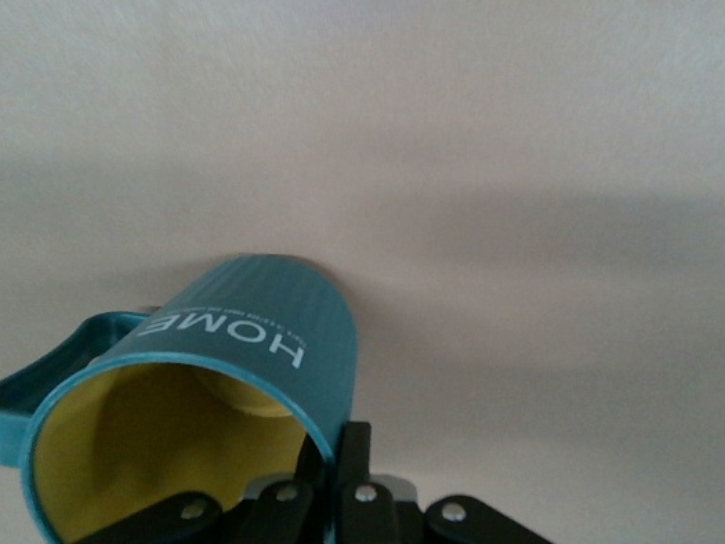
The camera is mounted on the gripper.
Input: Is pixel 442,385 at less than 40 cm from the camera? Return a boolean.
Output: True
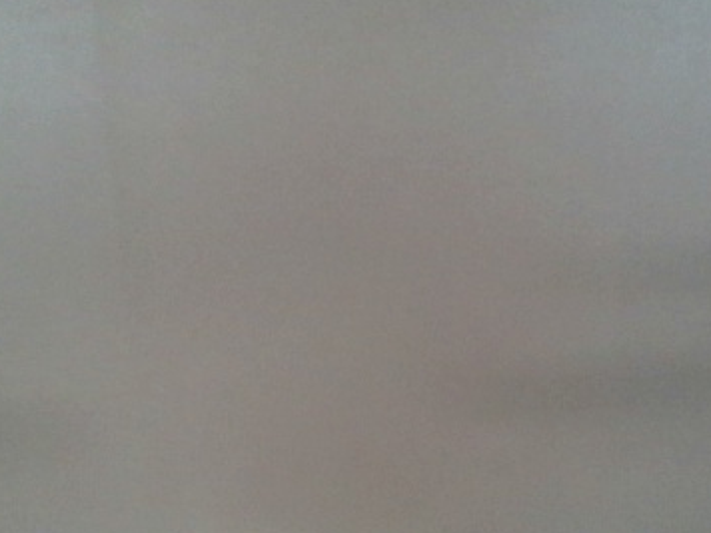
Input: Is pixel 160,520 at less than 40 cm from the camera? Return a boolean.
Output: False
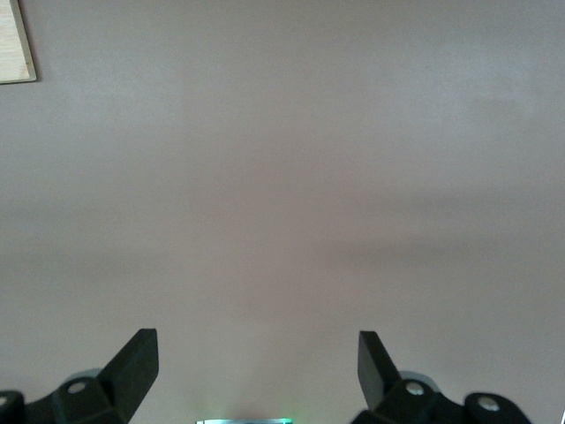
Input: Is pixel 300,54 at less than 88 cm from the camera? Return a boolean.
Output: True
